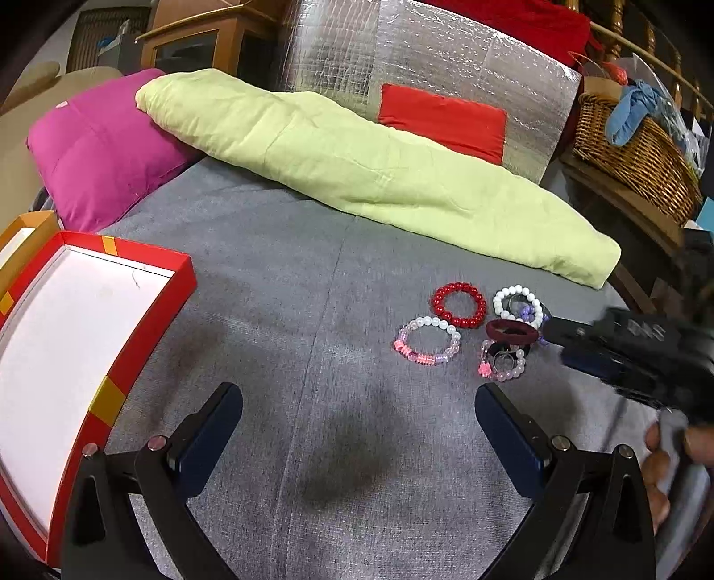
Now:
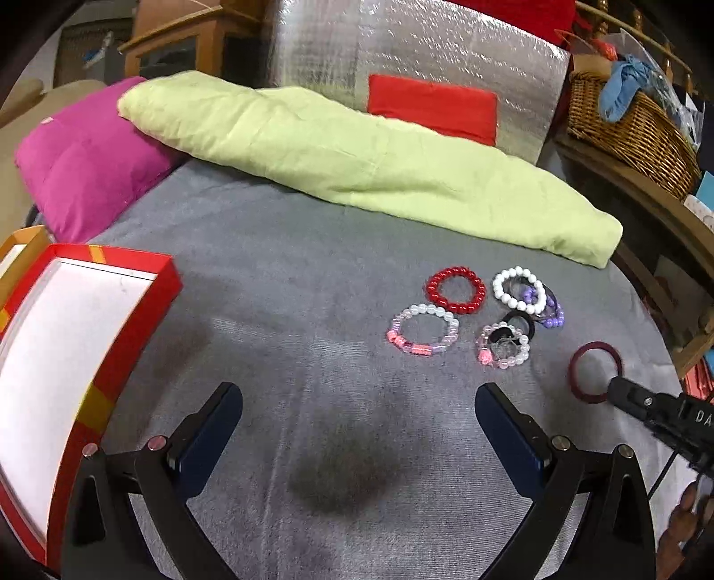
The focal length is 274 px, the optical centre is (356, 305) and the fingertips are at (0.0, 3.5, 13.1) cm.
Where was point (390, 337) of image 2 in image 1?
[397, 346]
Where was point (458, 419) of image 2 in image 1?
[457, 424]
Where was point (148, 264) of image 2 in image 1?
[163, 261]
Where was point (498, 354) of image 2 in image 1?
[496, 368]
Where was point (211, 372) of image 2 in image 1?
[222, 372]
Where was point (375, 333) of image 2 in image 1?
[383, 341]
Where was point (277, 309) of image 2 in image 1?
[288, 312]
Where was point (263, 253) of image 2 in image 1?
[274, 256]
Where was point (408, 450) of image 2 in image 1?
[411, 451]
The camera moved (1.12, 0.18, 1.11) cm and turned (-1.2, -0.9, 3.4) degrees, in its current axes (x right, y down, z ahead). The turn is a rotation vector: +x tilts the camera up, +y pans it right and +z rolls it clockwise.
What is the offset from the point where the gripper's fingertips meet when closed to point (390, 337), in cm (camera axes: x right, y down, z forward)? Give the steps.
In image 1: (397, 346)
Lens distortion: too large to triangulate
Estimated depth: about 19.3 cm
Right of the camera = (x - centre x) * depth / focal length = (390 - 356) * 19.3 / 274 = 2.4 cm
Down from the camera = (y - centre y) * depth / focal length = (337 - 305) * 19.3 / 274 = 2.3 cm
Offset = (right, down, depth) - fingertips = (2.4, 2.3, 19.3) - (0.0, 3.5, 13.1) = (2.4, -1.2, 6.2) cm
Between the fingers? no
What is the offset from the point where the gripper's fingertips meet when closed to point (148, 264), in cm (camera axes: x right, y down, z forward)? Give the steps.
In image 1: (163, 261)
Lens distortion: too large to triangulate
Estimated depth: about 17.7 cm
Right of the camera: about -17.2 cm
Down from the camera: about -3.4 cm
Offset = (right, down, depth) - fingertips = (-17.2, -3.4, 17.7) - (0.0, 3.5, 13.1) = (-17.2, -6.9, 4.6) cm
Between the fingers? no
